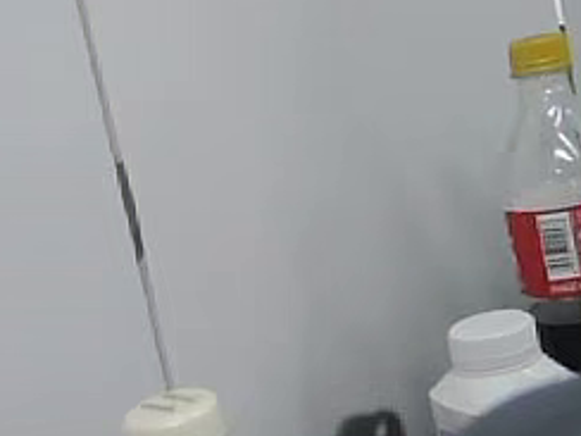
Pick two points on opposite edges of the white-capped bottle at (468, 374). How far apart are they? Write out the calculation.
Physical size ≈ 5.4 cm
Endpoints: (430, 396), (537, 337)
Size in the image = sqrt((537 - 430)^2 + (396 - 337)^2) = 122 px
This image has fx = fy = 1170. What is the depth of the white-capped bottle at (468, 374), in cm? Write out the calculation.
Depth = focal length * physical size / size in the image = 1170 * 5.4 / 122 = 51.8 cm
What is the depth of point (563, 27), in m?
0.859
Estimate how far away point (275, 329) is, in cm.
60.9
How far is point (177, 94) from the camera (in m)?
0.572
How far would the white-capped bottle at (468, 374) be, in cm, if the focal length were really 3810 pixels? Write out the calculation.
Depth = focal length * physical size / size in the image = 3810 * 5.4 / 122 = 168.6 cm
